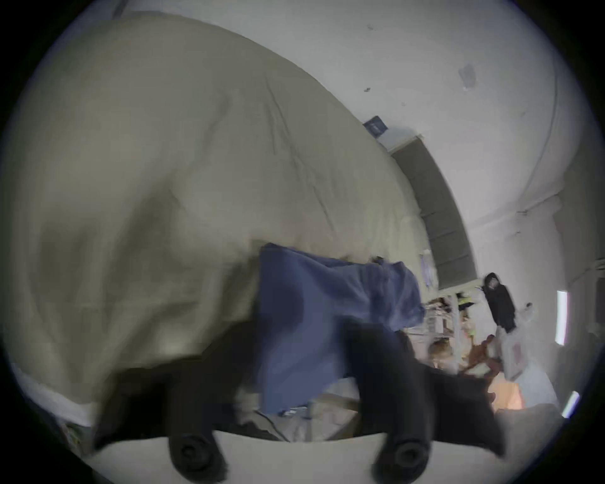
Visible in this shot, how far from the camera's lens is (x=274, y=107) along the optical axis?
0.282m

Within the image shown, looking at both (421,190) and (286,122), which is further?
(421,190)

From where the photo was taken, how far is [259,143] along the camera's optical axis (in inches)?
8.69

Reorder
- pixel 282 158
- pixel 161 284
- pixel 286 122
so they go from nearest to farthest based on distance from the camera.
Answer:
pixel 161 284
pixel 282 158
pixel 286 122

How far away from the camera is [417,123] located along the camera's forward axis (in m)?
1.017

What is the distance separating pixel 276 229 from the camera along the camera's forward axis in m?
0.197

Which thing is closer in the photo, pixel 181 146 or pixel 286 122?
pixel 181 146

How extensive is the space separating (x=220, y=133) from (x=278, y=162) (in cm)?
9.1

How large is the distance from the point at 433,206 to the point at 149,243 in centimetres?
132.6

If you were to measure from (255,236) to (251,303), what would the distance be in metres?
0.068

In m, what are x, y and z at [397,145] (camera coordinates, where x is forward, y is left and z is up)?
(1.229, -0.794, 0.818)

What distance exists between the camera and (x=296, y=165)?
26.2 centimetres

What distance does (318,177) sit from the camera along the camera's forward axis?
0.973ft

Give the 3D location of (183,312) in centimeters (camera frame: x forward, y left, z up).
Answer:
(10.6, 8.7, -5.1)

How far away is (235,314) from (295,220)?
13.4 centimetres

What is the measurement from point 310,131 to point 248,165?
225 millimetres

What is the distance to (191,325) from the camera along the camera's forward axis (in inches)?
4.19

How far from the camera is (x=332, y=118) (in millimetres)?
514

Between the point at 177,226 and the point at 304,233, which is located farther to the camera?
the point at 304,233

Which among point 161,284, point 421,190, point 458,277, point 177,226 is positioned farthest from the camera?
point 421,190

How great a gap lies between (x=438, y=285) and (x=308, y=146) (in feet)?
3.559

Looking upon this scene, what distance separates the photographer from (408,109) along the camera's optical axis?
914 mm

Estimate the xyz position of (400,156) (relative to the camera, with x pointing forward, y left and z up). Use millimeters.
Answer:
(1191, -785, 696)
